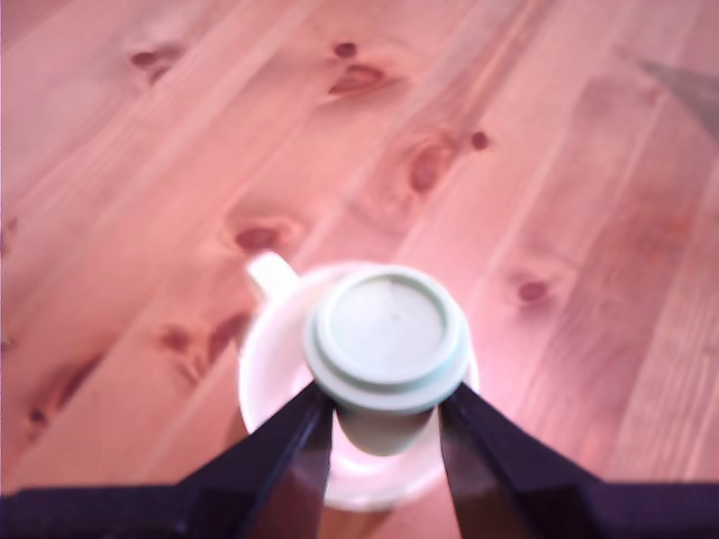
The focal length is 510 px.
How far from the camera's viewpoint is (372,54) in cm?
33.9

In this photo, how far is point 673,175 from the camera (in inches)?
12.31

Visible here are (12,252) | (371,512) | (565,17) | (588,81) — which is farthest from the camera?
(565,17)

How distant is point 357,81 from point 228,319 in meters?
0.176

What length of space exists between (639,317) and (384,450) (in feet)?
0.667

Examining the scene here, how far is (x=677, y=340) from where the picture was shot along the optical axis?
270 millimetres

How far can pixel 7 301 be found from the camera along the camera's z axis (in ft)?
0.844

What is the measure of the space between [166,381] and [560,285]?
0.210m

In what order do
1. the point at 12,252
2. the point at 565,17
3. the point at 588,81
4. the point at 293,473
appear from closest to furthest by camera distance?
the point at 293,473 → the point at 12,252 → the point at 588,81 → the point at 565,17

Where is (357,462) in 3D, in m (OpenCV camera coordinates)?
(-0.002, 0.086, 0.232)

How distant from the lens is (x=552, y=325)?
269 mm

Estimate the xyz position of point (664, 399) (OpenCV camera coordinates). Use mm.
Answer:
(152, 63, 257)

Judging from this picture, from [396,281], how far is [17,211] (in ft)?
0.836

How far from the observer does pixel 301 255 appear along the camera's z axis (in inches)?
10.92

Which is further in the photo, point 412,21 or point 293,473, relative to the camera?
point 412,21

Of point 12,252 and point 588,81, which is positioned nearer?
point 12,252

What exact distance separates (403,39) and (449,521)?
0.969 feet

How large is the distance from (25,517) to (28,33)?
1.226ft

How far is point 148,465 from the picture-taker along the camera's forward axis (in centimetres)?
23.2

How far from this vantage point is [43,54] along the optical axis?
322mm

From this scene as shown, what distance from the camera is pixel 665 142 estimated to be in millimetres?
323

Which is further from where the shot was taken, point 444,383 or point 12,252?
point 12,252

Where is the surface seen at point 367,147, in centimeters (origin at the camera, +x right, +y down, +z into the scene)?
(0.3, -7.7, 30.9)
